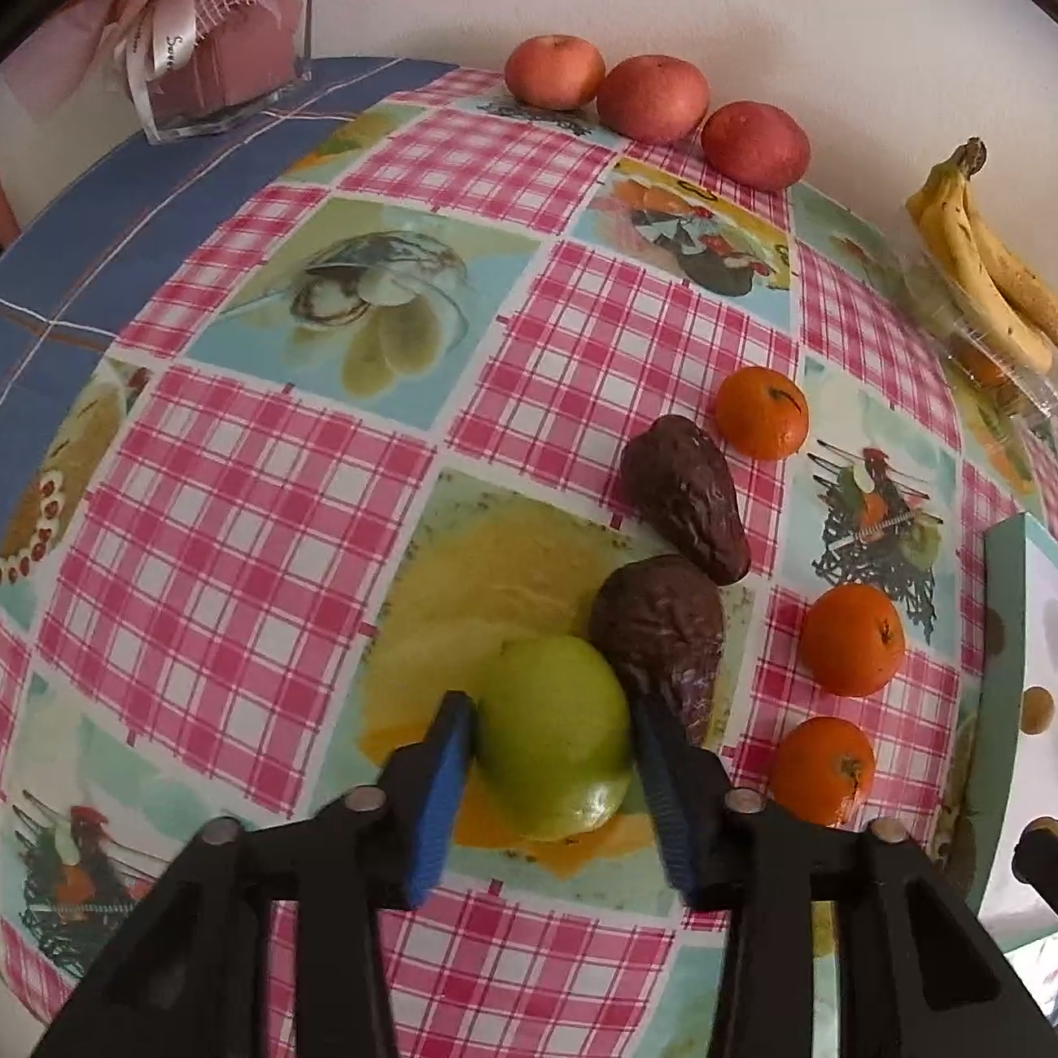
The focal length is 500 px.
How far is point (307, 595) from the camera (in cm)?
13.7
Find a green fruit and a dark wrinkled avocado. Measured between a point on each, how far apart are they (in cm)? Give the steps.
Green fruit: pixel (557, 709), depth ≈ 10.6 cm
Dark wrinkled avocado: pixel (662, 627), depth ≈ 12.3 cm
Difference in the image plane ≈ 3.1 cm
Depth difference = 12.3 − 10.6 = 1.7 cm
Total distance = √(difference in the image plane² + depth difference²) = √(3.1² + 1.7²) = 3.5 cm
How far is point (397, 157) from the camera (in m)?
0.196
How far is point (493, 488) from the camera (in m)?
0.156
